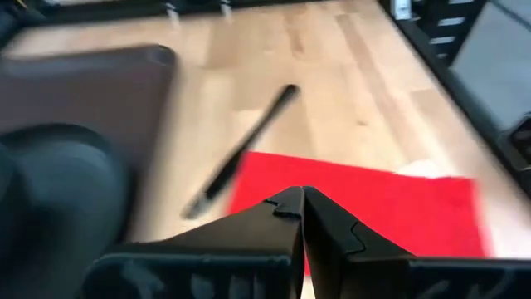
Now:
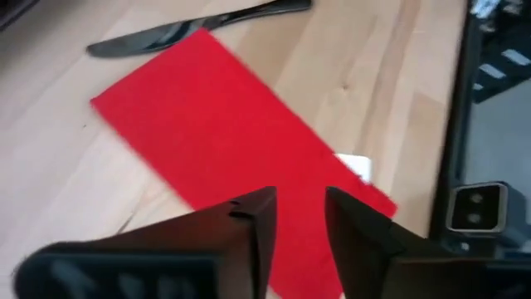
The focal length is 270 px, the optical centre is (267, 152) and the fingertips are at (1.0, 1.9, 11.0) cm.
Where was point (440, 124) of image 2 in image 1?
[444, 101]
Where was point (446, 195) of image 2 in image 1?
[496, 145]
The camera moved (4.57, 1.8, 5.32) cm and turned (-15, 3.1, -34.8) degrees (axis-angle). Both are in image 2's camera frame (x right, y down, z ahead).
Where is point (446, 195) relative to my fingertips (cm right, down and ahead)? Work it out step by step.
In image 1: (496, 145)
Lens distortion: small
Without the rotation = (496, 145) rotated by (15, -3.1, 34.8) degrees = (454, 201)
Parallax in x = 454 - 446 = 8 px, too small to triangulate
Depth by eye: about 25.5 cm
Right of the camera: about 17.1 cm
Down from the camera: about 4.1 cm
From the fingertips = (right, down, depth) - fingertips = (17.1, 4.1, 25.5) - (1.0, 1.9, 11.0) = (16.1, 2.2, 14.5) cm
Between the fingers? no
